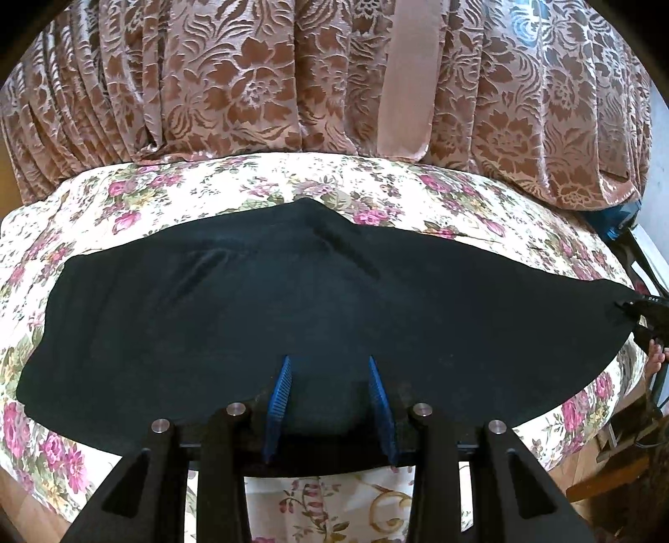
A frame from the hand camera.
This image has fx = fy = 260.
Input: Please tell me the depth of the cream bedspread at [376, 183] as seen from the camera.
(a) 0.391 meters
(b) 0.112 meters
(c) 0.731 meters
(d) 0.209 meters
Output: a
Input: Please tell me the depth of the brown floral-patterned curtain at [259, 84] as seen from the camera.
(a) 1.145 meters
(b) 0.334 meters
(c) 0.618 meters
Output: b
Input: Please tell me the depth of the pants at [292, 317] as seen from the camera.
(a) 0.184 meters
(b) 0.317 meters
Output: a
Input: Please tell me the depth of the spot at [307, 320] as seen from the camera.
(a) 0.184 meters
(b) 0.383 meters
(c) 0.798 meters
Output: a
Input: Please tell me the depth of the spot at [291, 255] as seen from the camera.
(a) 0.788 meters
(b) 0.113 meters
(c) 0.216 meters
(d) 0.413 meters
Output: c
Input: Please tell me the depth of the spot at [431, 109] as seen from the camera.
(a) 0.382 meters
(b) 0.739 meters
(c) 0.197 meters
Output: a
